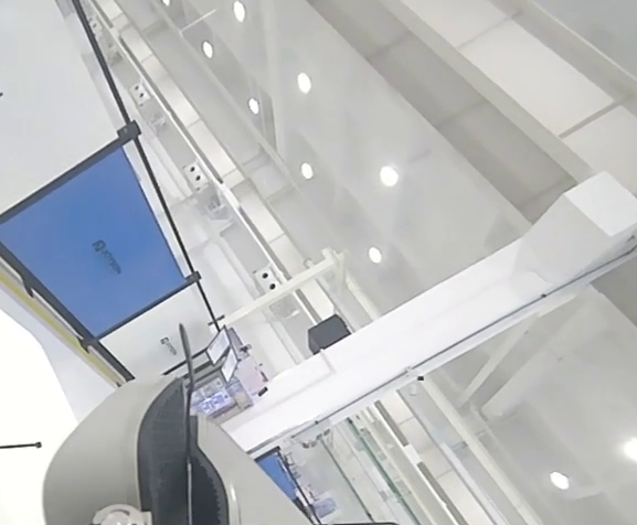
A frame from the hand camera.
Point x=485, y=507 and point x=68, y=281 differ in depth, and the closer of them is point x=68, y=281.
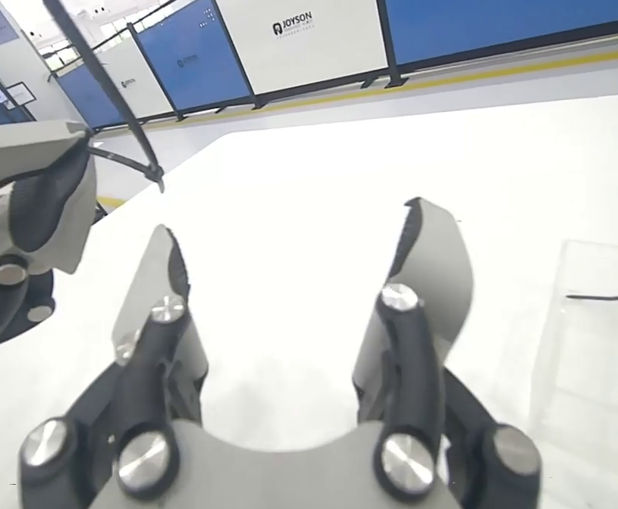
Point x=72, y=308 and point x=312, y=108 differ in depth, and the closer of them is point x=72, y=308.
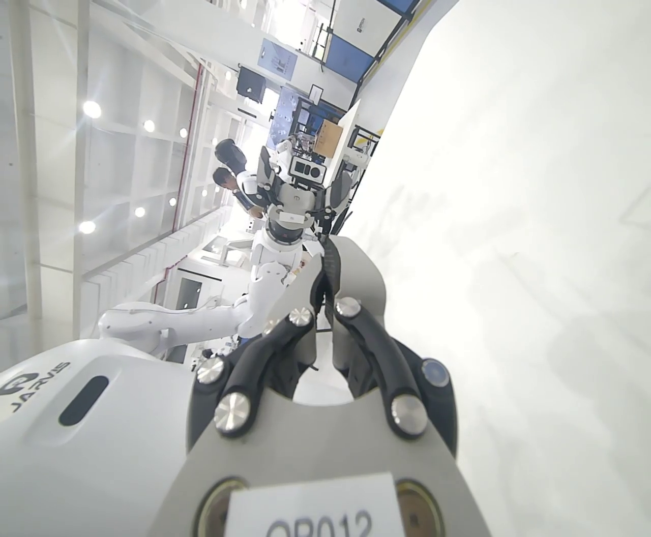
Point x=385, y=423 and point x=76, y=89 differ in depth, and the closer of them is point x=385, y=423.
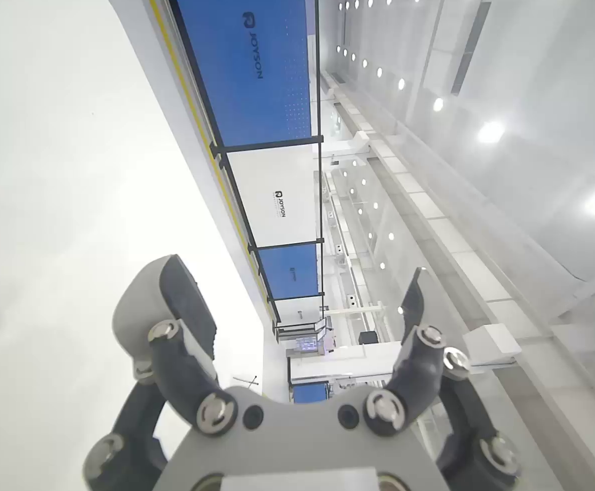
Point x=154, y=247 and point x=543, y=149 differ in depth, and the closer of them is point x=154, y=247.
